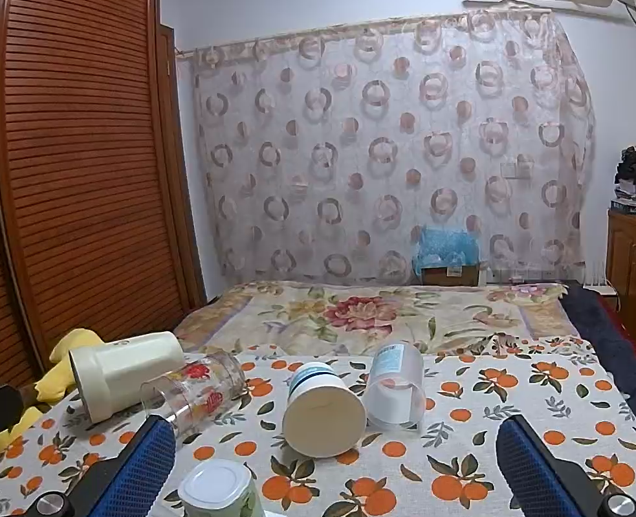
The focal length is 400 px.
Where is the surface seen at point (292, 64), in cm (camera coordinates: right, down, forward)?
(-15.5, -114.2, 213.9)

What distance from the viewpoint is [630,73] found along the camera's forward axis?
159.1 cm

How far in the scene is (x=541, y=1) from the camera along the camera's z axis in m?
1.657

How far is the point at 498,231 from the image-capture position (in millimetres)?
2038

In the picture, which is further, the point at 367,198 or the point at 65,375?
the point at 367,198

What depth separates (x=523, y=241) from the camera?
1990 millimetres

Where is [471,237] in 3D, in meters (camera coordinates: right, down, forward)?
(0.827, -0.127, 2.055)

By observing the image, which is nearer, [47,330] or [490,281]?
[47,330]

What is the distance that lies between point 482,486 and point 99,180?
1249 mm

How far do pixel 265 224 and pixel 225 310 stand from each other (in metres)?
1.082

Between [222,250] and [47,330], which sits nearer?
[47,330]

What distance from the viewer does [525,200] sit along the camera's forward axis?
6.404 feet

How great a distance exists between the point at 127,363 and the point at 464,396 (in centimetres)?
37.2

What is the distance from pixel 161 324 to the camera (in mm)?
1356

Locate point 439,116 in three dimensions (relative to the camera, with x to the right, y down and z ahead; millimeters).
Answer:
(647, -791, 2011)

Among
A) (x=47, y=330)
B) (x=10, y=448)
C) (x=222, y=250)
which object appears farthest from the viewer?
(x=222, y=250)

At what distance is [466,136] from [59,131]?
74.15 inches

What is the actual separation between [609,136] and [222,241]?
7.979 feet

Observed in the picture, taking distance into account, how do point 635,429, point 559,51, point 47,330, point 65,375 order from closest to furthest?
point 635,429
point 65,375
point 47,330
point 559,51

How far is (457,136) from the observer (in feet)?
6.600

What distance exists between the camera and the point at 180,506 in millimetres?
266

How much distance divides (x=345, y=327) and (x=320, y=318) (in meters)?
0.119

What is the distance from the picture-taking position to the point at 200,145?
94.00 inches
